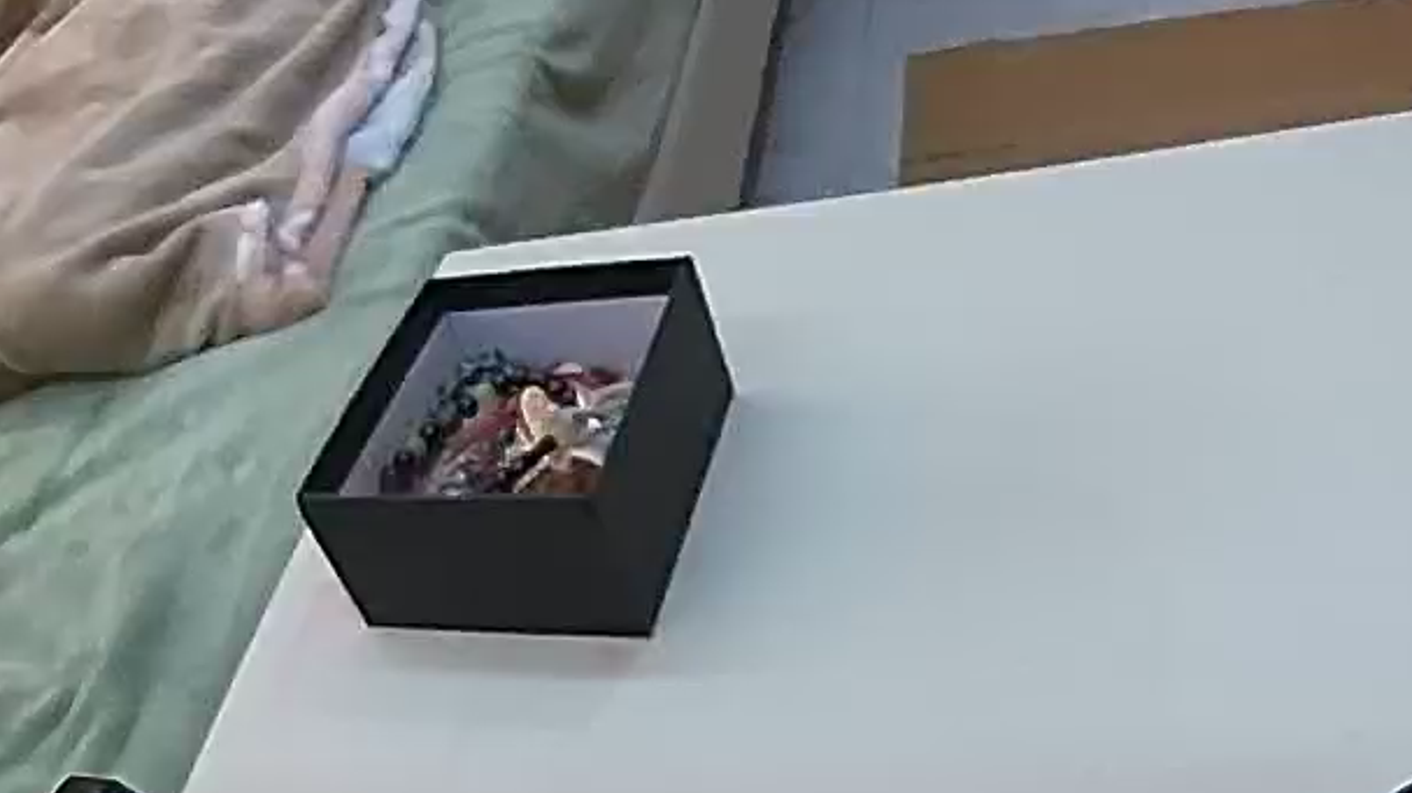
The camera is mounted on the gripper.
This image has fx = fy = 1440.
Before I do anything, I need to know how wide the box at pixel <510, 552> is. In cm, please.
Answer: 12.9 centimetres.
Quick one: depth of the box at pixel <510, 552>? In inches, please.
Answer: 16.6 inches.
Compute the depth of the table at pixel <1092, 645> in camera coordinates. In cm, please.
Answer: 38.3 centimetres.
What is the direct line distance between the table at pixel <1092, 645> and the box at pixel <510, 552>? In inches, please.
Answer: 6.7 inches.
